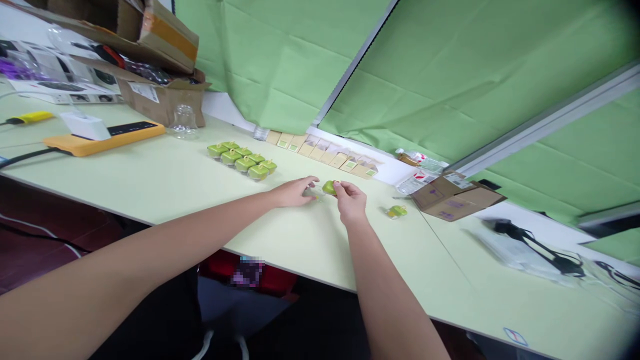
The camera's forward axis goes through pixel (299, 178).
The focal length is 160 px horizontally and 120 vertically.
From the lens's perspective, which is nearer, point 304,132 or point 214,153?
point 214,153

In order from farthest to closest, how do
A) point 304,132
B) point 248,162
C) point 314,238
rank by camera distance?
point 304,132
point 248,162
point 314,238

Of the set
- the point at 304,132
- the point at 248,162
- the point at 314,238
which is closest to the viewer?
the point at 314,238

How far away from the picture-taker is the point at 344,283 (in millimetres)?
276

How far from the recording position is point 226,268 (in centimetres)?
43.2

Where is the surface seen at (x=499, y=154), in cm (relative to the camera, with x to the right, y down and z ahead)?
(86.1, -13.6, 67.9)

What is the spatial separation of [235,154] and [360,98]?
1.869 feet

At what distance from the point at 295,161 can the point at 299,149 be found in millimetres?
109

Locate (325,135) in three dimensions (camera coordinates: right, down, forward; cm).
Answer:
(11.2, -24.2, 66.8)

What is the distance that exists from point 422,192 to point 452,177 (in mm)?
130

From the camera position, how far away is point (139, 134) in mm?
400

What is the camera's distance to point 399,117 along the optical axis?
0.659 metres

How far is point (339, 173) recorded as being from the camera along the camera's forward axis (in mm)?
663

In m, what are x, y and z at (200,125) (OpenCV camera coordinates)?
(-0.353, -0.252, 0.561)

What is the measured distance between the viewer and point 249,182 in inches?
16.20

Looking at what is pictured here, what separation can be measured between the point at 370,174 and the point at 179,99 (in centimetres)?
76.2

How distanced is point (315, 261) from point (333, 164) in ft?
1.690

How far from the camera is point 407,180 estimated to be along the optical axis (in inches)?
28.87

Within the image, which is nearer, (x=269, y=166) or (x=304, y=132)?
(x=269, y=166)

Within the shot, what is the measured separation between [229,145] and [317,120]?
1.380 ft

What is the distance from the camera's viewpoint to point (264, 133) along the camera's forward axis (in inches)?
25.74

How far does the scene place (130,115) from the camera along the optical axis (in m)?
0.477

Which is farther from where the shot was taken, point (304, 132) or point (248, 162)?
point (304, 132)
